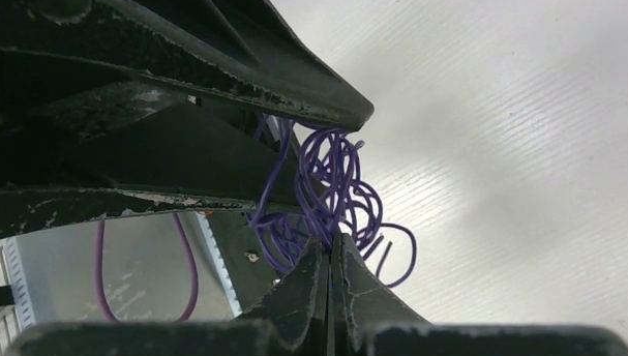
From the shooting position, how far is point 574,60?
281mm

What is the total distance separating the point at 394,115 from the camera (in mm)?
348

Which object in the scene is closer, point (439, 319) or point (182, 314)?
point (439, 319)

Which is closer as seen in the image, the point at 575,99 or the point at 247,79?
the point at 247,79

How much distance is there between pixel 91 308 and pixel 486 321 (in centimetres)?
45.9

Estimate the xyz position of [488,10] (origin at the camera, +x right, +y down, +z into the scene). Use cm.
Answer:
(12.4, -11.8, 31.3)

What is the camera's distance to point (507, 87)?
0.992ft

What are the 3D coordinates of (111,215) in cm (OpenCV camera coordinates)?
(-5.5, 1.0, 12.3)

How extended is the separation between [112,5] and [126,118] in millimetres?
50

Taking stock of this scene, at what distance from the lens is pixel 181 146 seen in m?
0.14

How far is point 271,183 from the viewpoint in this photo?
0.14m

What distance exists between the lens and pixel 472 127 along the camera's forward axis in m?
0.31

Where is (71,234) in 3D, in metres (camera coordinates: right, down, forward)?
(-0.305, 0.071, 0.575)

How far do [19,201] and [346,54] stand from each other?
0.31m

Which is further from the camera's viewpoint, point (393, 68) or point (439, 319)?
point (393, 68)

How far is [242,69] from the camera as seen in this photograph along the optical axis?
0.348ft

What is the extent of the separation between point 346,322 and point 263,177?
7.5 centimetres

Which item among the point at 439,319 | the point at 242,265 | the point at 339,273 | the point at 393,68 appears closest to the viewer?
the point at 339,273

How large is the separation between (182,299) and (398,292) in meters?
0.24

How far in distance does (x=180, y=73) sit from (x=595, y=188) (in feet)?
0.88

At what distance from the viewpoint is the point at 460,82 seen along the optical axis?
1.052 ft

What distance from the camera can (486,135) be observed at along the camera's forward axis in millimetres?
309

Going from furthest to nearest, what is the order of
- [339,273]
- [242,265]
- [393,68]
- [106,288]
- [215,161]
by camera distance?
[106,288] → [242,265] → [393,68] → [215,161] → [339,273]
